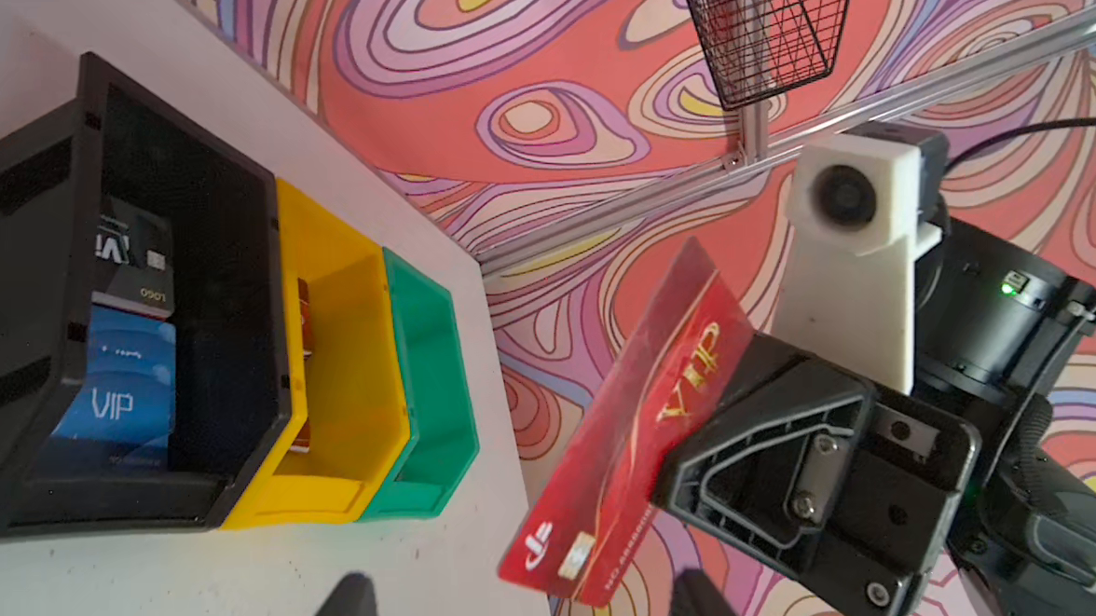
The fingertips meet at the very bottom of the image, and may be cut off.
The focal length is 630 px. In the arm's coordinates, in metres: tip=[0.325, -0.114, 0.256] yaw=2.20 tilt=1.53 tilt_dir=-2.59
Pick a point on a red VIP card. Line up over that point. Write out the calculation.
Red VIP card: at (577, 540)
Where the gripper would land: below the picture
Error right in the picture ≈ 0.043 m
Error up in the picture ≈ 0.040 m
Picture right, in the arm's axes = (cos(yaw), sin(yaw)) = (cos(2.20), sin(2.20)) = (-0.589, 0.808)
Picture up, in the arm's axes = (-sin(yaw), cos(yaw)) = (-0.808, -0.589)
Move = error right × picture right + error up × picture up = 0.043 × (-0.589, 0.808) + 0.040 × (-0.808, -0.589) = (-0.058, 0.011) m
New position = tip + move = (0.325, -0.114) + (-0.058, 0.011) = (0.267, -0.103) m
Distance to move = √((-0.058)² + 0.011²) = 0.059 m
Lined up to begin with (within 0.02 m)? 0.059 ≥ 0.02, so no
